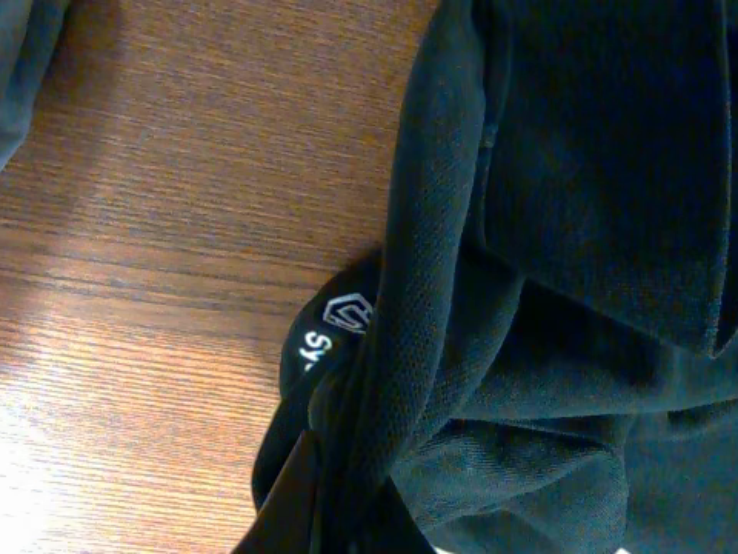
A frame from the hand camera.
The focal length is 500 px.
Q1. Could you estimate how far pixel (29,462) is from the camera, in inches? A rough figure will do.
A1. Approximately 7in.

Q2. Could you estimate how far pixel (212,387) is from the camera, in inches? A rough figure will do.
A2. Approximately 7in.

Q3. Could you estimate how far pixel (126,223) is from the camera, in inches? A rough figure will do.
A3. Approximately 7in.

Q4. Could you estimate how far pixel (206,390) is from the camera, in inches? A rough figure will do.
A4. Approximately 7in.

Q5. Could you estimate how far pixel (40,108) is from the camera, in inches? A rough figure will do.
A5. Approximately 6in.

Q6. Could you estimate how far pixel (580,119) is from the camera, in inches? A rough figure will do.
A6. Approximately 6in.

